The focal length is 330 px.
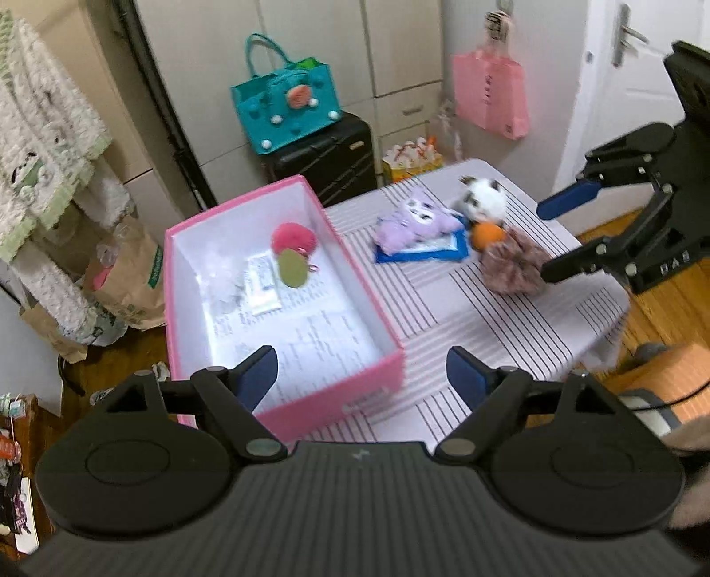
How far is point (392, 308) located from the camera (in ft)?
1.344

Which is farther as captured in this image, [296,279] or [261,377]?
[296,279]

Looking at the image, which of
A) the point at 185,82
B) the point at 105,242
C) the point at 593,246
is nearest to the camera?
the point at 593,246

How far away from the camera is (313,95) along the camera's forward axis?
0.855 metres

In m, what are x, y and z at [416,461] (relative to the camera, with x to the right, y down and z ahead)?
(0.011, 0.036, 0.055)

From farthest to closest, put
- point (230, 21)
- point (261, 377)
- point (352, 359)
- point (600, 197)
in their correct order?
1. point (600, 197)
2. point (230, 21)
3. point (352, 359)
4. point (261, 377)

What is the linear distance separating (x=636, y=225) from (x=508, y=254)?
0.876ft

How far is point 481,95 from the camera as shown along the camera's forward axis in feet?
3.172

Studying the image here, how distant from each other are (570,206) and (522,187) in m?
1.020

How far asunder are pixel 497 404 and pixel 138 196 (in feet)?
4.375

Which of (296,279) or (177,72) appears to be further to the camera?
(177,72)

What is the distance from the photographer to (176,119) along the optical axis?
33.93 inches

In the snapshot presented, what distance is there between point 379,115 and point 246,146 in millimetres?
530

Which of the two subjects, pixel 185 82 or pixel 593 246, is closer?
pixel 593 246

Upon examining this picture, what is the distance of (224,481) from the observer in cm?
4.7

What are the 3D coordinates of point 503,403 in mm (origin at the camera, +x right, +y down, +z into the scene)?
(39, 34, 78)

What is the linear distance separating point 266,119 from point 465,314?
29.96 inches

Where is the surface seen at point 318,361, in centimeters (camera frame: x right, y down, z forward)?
(-4.6, 10.0, 37.1)

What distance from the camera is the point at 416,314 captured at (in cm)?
40.0

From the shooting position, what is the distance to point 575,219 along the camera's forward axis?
114.7 centimetres

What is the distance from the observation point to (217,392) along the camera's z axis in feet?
0.279

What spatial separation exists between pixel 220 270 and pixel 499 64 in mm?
988

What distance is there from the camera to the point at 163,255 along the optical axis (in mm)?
1065
